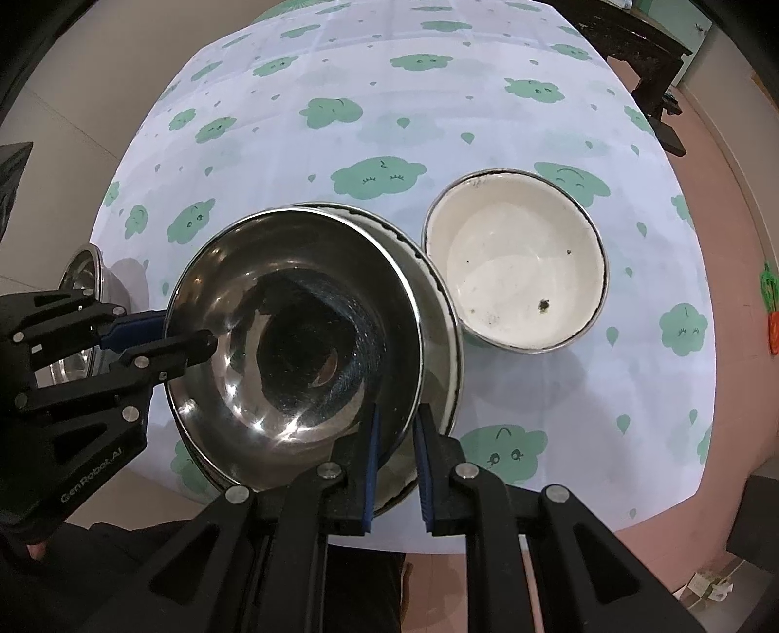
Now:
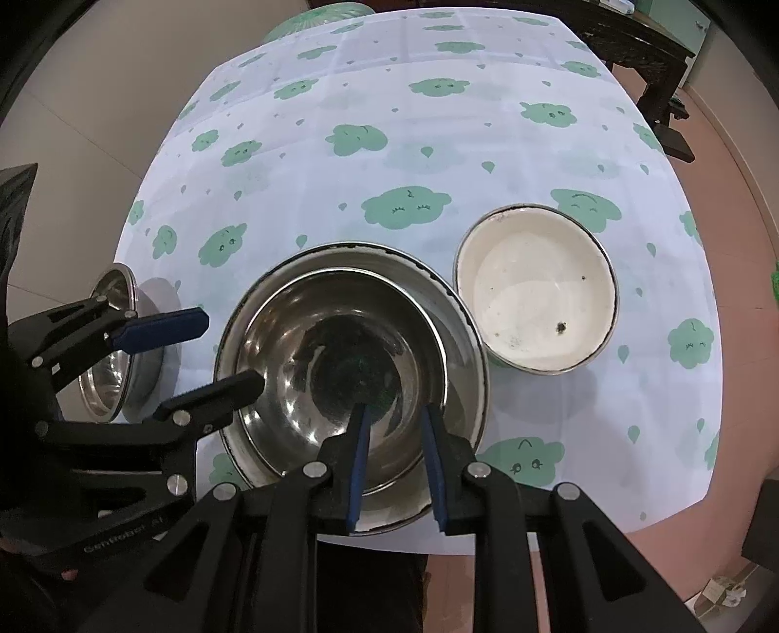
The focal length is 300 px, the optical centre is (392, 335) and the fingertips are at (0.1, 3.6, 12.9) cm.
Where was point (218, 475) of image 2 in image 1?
[181, 462]
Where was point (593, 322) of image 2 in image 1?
[579, 300]
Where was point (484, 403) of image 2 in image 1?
[457, 381]
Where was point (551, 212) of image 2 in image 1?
[534, 178]
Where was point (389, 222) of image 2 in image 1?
[359, 192]
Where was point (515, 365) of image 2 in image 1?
[492, 342]
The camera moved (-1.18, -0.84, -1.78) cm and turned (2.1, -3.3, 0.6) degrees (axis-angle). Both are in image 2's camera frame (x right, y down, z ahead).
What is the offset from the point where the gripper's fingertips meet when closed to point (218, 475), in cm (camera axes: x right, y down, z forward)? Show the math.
Match in image 1: (181, 462)
Lens distortion: too large to triangulate
Depth by eye ≈ 21.4 cm
Right of the camera ≈ -15.5 cm
Down from the camera ≈ 12.6 cm
Offset = (right, down, depth) - fingertips = (-15.5, 12.6, 21.4) - (0.1, 3.6, 12.9) = (-15.6, 9.0, 8.5) cm
If I closed now, would that point be between the fingertips? no
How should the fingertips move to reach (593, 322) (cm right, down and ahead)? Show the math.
Match in image 1: (579, 300)
Lens distortion: too large to triangulate
Depth by eye ≈ 17.0 cm
Right of the camera ≈ 13.6 cm
Down from the camera ≈ -0.8 cm
Offset = (right, down, depth) - fingertips = (13.6, -0.8, 17.0) - (0.1, 3.6, 12.9) = (13.5, -4.4, 4.1) cm
If I closed now, would that point be between the fingertips? no
